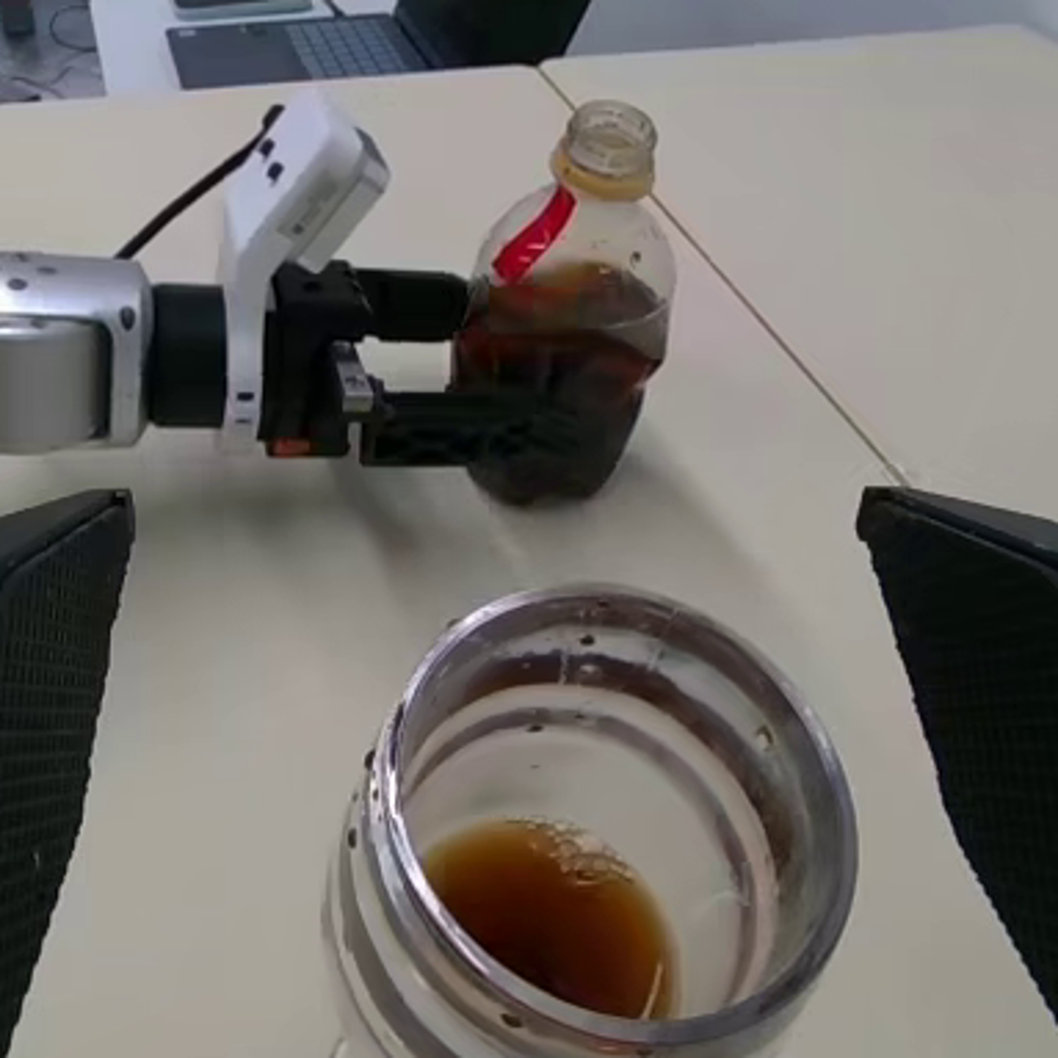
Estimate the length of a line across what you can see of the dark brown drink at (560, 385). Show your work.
Actual size ≈ 6.5 cm
Endpoints: (454, 385), (642, 385)
Apparent size = 642 - 454 = 188 px
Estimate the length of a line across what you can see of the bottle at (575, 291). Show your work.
Actual size ≈ 14.5 cm
Endpoints: (519, 503), (625, 105)
Apparent size = sqrt((625 - 519)^2 + (503 - 105)^2) = 412 px
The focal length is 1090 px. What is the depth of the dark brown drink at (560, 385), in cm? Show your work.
Depth = focal length * actual size / apparent size = 1090 * 6.5 / 188 = 37.7 cm
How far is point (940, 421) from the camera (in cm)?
45.9
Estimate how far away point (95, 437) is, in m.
0.35
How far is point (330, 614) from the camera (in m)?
0.36
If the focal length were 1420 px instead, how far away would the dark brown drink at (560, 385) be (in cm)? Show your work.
Depth = focal length * actual size / apparent size = 1420 * 6.5 / 188 = 49.1 cm
